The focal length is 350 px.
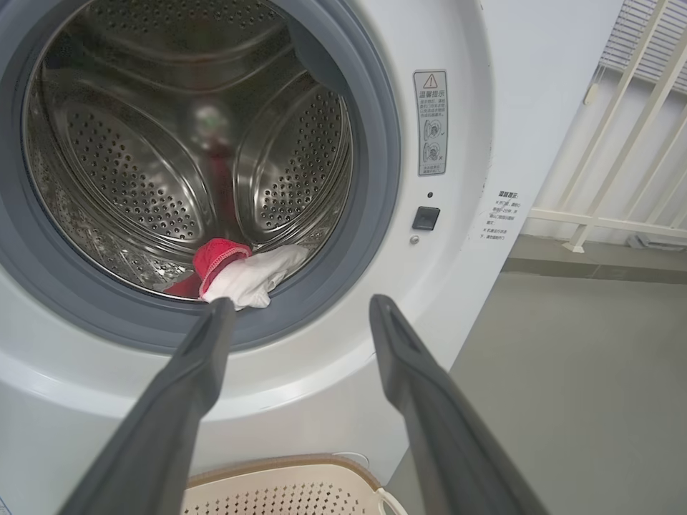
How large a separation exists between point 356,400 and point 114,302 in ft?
0.893

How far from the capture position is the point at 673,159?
149.3cm

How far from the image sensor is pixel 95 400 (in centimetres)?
30.2

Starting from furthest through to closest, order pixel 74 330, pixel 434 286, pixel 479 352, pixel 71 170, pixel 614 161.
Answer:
pixel 614 161, pixel 479 352, pixel 71 170, pixel 434 286, pixel 74 330

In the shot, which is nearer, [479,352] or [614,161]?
[479,352]

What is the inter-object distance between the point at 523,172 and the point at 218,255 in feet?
0.959

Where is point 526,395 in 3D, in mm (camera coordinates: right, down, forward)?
(404, 306, 825)

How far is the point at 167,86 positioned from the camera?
0.484m

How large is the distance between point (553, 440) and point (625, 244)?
4.517 feet

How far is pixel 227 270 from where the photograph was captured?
0.371 metres

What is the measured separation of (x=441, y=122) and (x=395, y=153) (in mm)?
43

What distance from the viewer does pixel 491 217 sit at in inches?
12.75

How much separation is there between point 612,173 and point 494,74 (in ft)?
4.989

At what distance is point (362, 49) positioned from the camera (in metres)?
0.235

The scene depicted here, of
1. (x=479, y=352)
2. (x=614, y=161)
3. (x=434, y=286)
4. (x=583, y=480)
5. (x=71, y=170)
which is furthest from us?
(x=614, y=161)

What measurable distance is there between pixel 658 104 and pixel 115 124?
170.2cm

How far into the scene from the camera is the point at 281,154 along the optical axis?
0.575m

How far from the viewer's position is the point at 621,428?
798 mm

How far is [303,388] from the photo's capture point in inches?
14.63

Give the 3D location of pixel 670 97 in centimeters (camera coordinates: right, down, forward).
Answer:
(119.1, -58.4, 133.3)

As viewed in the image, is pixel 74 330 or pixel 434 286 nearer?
pixel 74 330

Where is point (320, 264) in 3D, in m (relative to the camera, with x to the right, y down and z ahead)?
(-0.024, 0.007, 0.365)

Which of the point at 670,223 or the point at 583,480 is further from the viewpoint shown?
the point at 670,223
